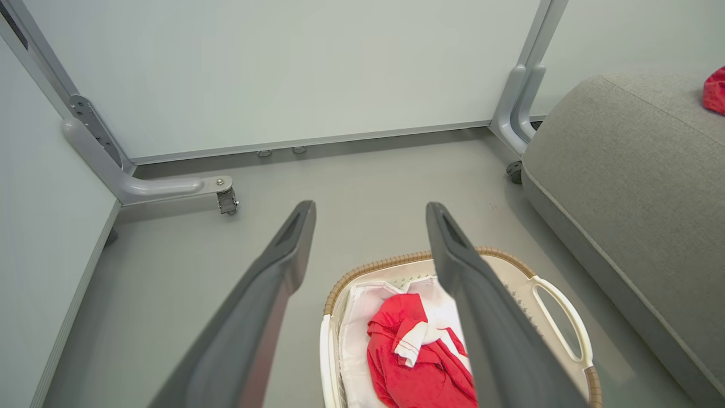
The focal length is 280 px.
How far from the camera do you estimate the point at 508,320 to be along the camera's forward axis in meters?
0.062

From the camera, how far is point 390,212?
0.633 metres

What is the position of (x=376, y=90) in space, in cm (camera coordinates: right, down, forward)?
(3.2, -24.1, 63.6)

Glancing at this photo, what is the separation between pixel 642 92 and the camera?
0.395 m

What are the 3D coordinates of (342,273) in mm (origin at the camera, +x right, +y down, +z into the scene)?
(-39, 148, 525)

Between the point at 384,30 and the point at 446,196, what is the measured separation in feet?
1.280

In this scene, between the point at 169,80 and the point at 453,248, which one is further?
the point at 169,80

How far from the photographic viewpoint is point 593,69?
74.9 cm

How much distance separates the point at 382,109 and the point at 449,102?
181mm

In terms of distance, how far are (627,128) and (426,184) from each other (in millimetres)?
393

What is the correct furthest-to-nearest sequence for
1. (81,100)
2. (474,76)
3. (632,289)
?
1. (474,76)
2. (81,100)
3. (632,289)

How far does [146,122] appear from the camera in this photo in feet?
1.804

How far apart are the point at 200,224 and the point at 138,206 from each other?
16.3cm

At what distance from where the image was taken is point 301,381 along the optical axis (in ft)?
1.322

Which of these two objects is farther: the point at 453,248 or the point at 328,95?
the point at 328,95

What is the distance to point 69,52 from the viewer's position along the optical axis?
0.431 meters

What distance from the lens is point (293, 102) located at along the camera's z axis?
60.4 cm

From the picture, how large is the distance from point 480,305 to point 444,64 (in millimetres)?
672

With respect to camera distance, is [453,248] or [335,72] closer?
[453,248]

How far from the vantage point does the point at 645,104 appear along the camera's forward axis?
38.4 centimetres

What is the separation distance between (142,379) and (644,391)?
778 mm

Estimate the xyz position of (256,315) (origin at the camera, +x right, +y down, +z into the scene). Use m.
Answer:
(-0.025, 0.028, 0.064)

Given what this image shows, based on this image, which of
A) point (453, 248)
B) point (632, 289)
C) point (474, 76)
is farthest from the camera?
point (474, 76)
